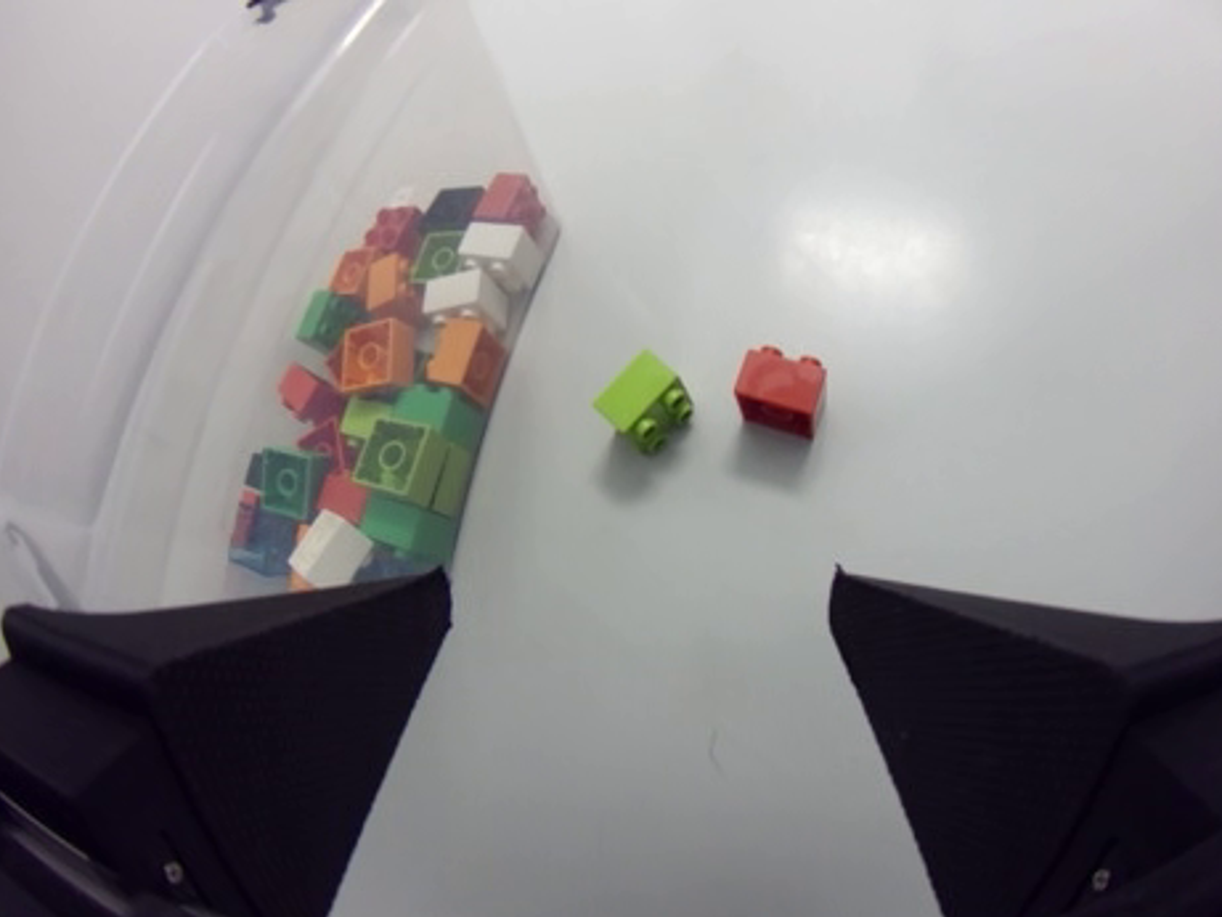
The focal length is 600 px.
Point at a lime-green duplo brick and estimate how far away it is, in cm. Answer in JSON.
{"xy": [642, 401], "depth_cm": 23.3}
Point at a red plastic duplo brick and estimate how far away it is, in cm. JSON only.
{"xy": [783, 382], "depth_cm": 21.9}
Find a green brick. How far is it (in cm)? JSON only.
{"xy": [295, 467], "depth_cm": 16.9}
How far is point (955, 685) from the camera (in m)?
0.06
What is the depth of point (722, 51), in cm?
33.1
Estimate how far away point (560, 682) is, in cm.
23.8
